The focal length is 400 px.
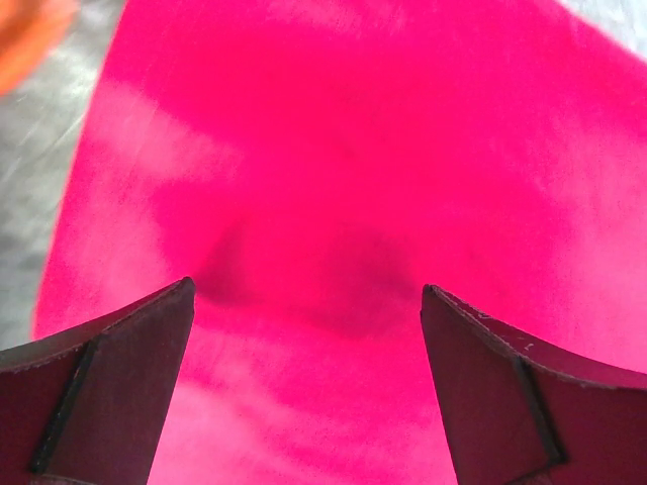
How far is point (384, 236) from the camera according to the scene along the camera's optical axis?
0.15m

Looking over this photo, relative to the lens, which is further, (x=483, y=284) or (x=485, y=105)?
(x=483, y=284)

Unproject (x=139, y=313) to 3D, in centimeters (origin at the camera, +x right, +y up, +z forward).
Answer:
(-5.0, -1.9, 10.8)

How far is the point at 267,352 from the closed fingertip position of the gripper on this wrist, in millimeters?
35

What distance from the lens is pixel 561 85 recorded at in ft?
0.45

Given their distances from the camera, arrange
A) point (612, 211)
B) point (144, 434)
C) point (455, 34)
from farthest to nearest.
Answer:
point (612, 211)
point (455, 34)
point (144, 434)

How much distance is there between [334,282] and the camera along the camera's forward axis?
0.515ft

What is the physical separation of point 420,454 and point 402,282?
0.281 ft

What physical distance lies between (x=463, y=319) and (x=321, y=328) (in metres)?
0.07

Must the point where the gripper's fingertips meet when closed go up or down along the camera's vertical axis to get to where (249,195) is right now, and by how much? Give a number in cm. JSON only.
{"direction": "up", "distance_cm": 3.6}

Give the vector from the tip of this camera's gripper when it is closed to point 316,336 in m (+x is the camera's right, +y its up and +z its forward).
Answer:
(0.004, -0.020, 0.014)

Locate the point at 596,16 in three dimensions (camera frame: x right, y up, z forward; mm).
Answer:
(91, 76, 130)

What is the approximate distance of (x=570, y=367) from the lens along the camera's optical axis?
74mm

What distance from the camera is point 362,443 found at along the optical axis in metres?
0.18

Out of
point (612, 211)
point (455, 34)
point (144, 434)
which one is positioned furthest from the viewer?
point (612, 211)

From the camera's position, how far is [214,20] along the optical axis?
0.425ft

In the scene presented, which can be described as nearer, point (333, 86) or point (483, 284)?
point (333, 86)

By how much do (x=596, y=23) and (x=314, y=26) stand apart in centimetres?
9.4

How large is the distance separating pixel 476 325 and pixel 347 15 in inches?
4.14

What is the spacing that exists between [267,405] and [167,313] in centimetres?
7.2

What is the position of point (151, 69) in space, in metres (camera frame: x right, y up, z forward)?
(-0.059, 0.060, 0.134)

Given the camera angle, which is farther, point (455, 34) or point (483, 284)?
point (483, 284)

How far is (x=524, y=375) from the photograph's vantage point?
7.4 cm

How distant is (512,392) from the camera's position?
0.08 m

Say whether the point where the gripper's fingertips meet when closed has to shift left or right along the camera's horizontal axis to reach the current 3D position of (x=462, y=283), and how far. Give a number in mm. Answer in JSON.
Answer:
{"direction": "right", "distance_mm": 63}

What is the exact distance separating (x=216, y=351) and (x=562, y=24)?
17.4 centimetres

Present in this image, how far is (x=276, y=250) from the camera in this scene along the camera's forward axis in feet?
0.50
